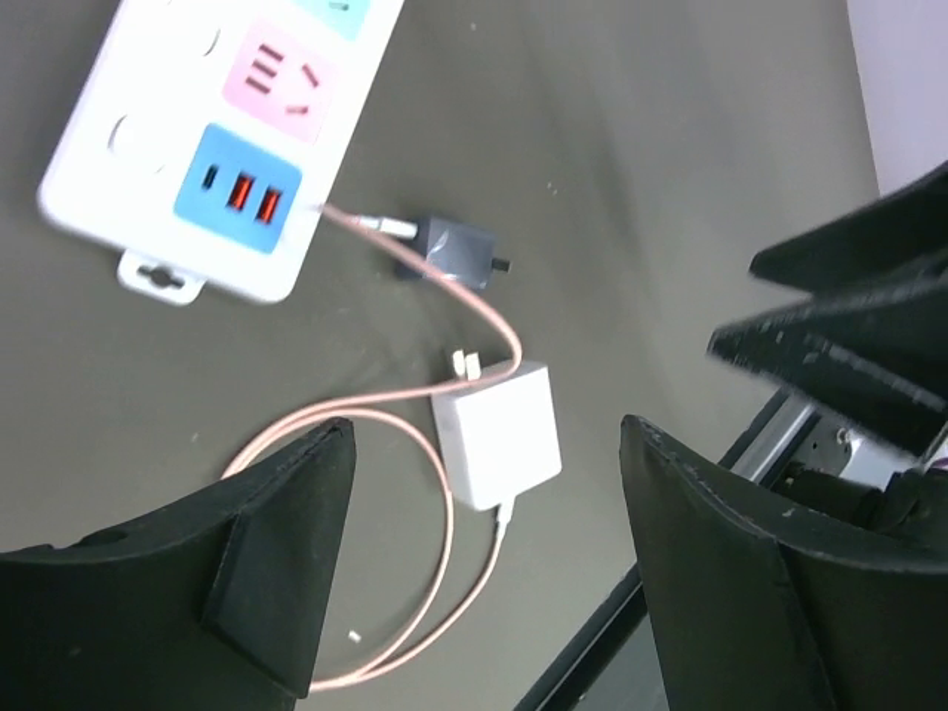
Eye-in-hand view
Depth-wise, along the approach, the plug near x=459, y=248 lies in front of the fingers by 11.3 cm.
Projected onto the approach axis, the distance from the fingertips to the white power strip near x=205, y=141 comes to 9.1 cm.
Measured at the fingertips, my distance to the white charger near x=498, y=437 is 11.9 cm.
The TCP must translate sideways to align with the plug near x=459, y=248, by 1.1 cm to the left.
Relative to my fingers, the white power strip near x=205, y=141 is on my left.
